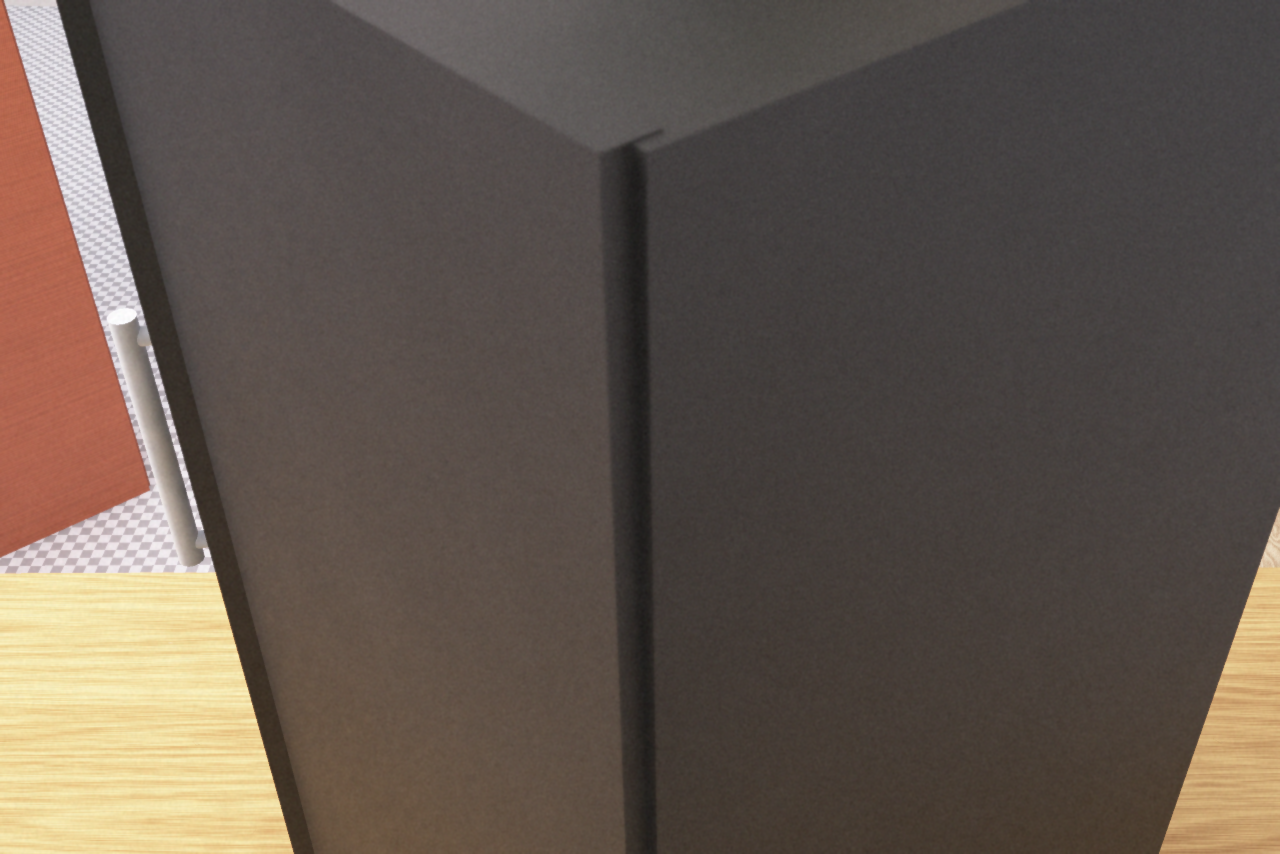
The photo places the surface at (x=1149, y=826) at a depth of 0.568 m.
The photo places the surface at (x=212, y=479) at a depth of 0.463 m.
The segment joining the surface at (x=212, y=479) and the surface at (x=250, y=235) has a length of 0.149 m.
The z-distance from the camera to the surface at (x=1155, y=849) is 0.592 m.
The camera sees the surface at (x=250, y=235) at a depth of 0.336 m.
Seen from the camera, the surface at (x=142, y=286) lies at a depth of 0.416 m.
As for the surface at (x=223, y=552) and the surface at (x=1245, y=277), the farther away is the surface at (x=223, y=552).
